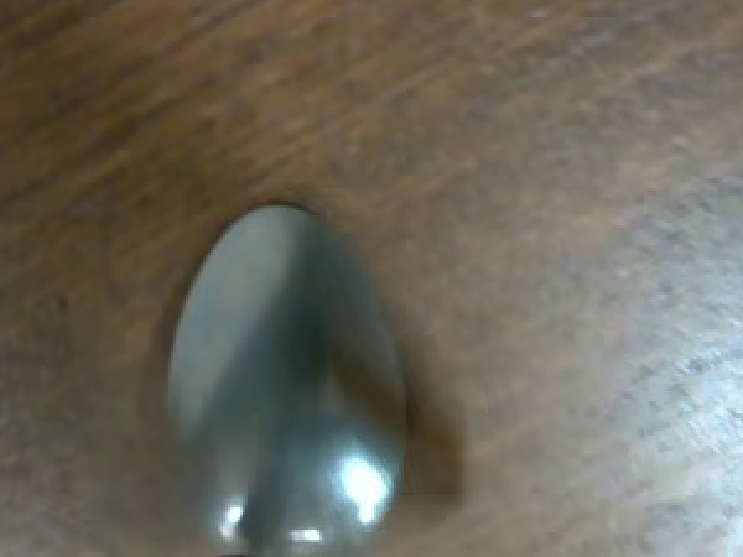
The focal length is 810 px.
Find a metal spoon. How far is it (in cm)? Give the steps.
Pixel: (283, 357)
Edge pixels: (207, 510), (403, 448)
Apparent size = √((403 − 207)² + (510 − 448)²) = 206 px
Actual size ≈ 2.6 cm
Depth = focal length × actual size / apparent size = 810 × 2.6 / 206 = 10.2 cm
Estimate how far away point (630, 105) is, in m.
0.094
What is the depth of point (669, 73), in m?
0.093
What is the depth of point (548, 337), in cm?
10.3
